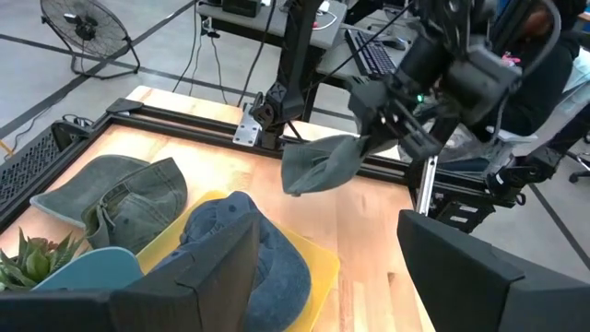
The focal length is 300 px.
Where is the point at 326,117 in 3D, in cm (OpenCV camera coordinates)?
(25.1, -44.4, 256.8)

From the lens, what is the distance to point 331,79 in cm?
103.0

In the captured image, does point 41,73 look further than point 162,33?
No

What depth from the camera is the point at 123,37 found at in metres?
2.28

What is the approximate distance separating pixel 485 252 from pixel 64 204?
60.5cm

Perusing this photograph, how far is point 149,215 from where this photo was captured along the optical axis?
501 millimetres

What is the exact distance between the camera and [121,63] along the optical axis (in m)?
2.59

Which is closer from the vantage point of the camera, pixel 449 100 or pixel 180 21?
pixel 449 100

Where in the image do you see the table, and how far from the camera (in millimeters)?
(318, 218), 617 millimeters

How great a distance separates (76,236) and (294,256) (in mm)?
348

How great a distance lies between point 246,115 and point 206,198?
309mm

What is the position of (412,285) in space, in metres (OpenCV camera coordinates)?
(0.212, 0.214, 0.547)

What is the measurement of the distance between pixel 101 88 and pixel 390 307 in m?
2.57

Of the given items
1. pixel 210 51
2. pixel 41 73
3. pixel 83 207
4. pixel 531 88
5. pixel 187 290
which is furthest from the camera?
pixel 210 51

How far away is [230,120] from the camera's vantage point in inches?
30.95

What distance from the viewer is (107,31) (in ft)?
7.36

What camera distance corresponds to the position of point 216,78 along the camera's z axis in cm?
273.8

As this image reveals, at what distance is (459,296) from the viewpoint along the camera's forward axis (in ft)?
0.24
